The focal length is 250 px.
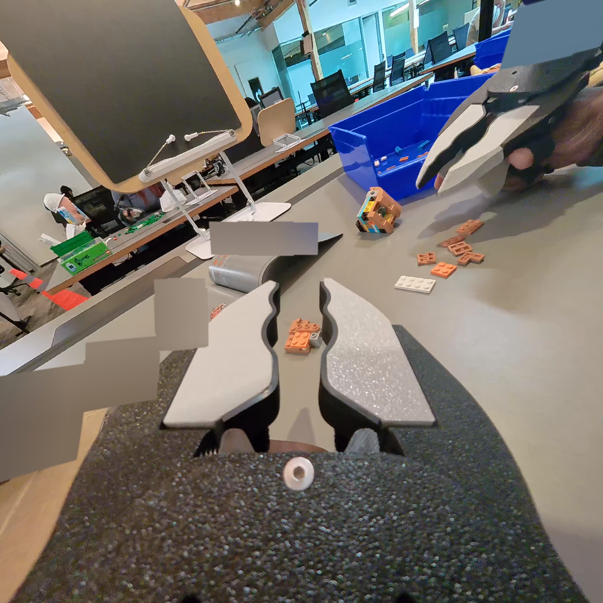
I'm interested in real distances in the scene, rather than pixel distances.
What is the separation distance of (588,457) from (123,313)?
536 mm

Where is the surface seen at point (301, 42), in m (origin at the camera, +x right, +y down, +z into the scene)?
(0.003, -4.875, 4.757)

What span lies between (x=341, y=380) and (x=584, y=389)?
15.9 centimetres

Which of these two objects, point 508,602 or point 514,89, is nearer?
point 508,602

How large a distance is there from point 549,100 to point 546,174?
0.138 m

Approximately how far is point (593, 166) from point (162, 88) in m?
0.649

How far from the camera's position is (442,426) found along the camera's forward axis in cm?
6.2

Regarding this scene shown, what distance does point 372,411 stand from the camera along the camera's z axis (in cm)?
6.5

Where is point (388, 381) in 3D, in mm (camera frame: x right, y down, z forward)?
(25, 23, 73)

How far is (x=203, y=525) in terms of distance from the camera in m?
0.043

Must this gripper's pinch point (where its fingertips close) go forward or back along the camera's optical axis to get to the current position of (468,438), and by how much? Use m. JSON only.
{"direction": "back", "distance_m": 0.085}

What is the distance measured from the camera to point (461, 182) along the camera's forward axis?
0.785 feet

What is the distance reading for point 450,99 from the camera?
460 millimetres

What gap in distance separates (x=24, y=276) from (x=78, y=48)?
3127 mm

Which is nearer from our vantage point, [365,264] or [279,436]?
[279,436]

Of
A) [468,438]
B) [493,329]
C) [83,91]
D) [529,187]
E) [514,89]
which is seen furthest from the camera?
[83,91]

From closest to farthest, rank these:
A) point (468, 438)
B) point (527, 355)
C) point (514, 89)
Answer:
point (468, 438) → point (527, 355) → point (514, 89)

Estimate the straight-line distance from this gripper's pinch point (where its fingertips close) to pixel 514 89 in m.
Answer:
0.281

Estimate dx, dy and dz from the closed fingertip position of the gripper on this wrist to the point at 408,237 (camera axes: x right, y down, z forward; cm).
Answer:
(13.1, -6.9, 16.5)

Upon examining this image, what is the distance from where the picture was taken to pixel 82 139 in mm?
424

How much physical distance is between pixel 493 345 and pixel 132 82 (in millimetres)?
661

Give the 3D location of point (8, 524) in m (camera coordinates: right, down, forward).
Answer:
(-0.223, 0.170, 0.193)

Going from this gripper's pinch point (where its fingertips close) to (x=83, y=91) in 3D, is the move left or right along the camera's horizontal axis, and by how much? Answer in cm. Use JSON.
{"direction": "left", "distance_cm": 36.1}

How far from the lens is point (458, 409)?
2.59 inches

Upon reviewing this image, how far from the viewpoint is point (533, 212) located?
26.4 centimetres

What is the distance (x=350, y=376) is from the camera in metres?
0.075

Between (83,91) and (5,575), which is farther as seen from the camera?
(83,91)
